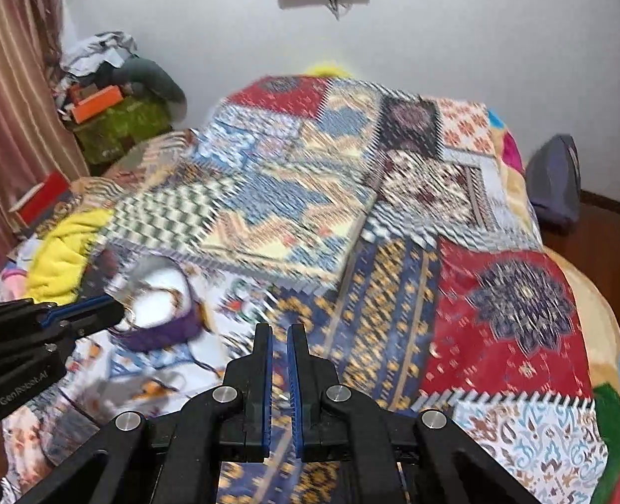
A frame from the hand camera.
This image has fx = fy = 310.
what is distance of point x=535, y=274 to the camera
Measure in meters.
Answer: 0.241
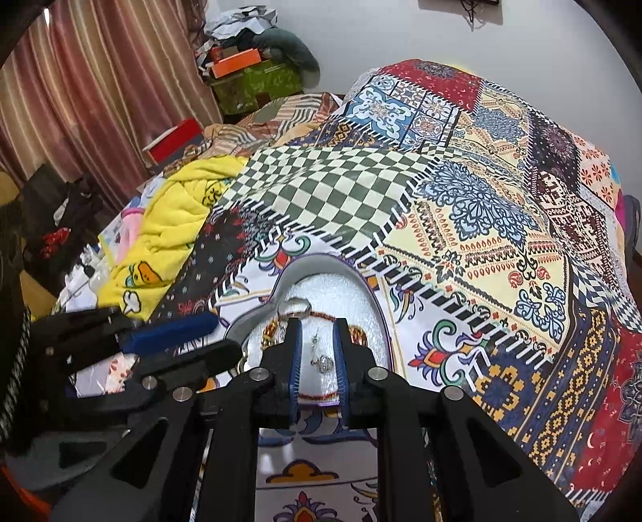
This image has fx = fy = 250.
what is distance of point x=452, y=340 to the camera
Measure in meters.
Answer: 0.143
